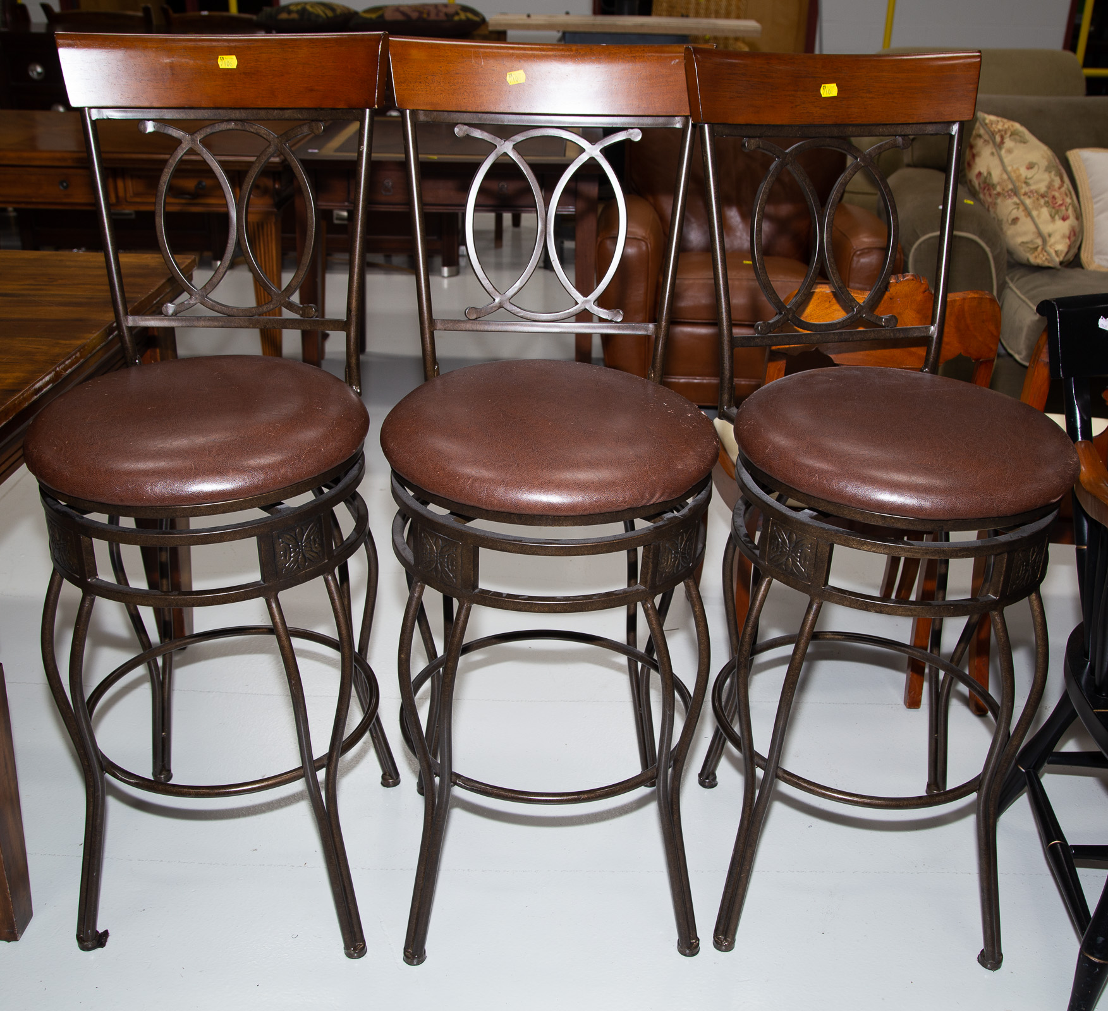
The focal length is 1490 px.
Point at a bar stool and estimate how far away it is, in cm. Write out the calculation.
Pixel: (210, 426)
Edges: (98, 944), (224, 41)
Size in pixels = √((224 - 98)² + (944 - 41)²) = 912 px
Physical size ≈ 109.9 cm
Depth = focal length · physical size / size in pixels = 1490 · 109.9 / 912 = 179.6 cm
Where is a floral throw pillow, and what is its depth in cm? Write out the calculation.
Pixel: (1024, 192)
Edges: (978, 113), (1065, 263)
Size in pixels = √((1065 - 978)² + (263 - 113)²) = 173 px
Physical size ≈ 41.3 cm
Depth = focal length · physical size / size in pixels = 1490 · 41.3 / 173 = 355.7 cm
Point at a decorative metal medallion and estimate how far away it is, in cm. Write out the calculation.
Pixel: (236, 215)
Edges: (227, 122), (245, 314)
Size in pixels = √((245 - 227)² + (314 - 122)²) = 193 px
Physical size ≈ 25.7 cm
Depth = focal length · physical size / size in pixels = 1490 · 25.7 / 193 = 198.4 cm
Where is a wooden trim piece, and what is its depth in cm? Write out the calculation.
Pixel: (225, 79)
Edges: (63, 70), (382, 70)
Size in pixels = 382 - 63 = 319 px
Physical size ≈ 40.6 cm
Depth = focal length · physical size / size in pixels = 1490 · 40.6 / 319 = 189.6 cm
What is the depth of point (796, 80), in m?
1.894
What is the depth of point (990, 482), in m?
1.622
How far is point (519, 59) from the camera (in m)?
1.870
